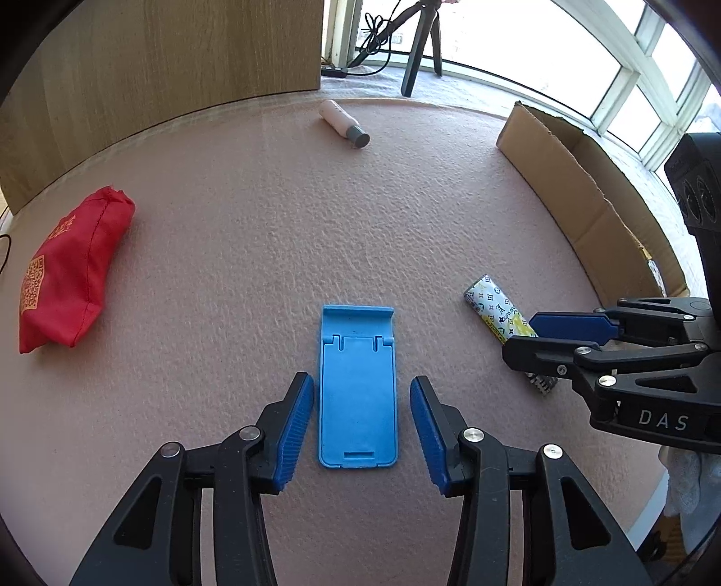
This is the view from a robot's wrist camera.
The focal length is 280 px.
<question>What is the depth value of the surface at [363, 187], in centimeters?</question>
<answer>approx. 18.8 centimeters</answer>
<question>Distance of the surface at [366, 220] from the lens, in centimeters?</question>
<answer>approx. 17.4 centimeters</answer>
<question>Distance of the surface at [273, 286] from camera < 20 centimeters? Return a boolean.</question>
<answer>true</answer>
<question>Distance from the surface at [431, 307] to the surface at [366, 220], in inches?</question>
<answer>approx. 2.8 inches</answer>
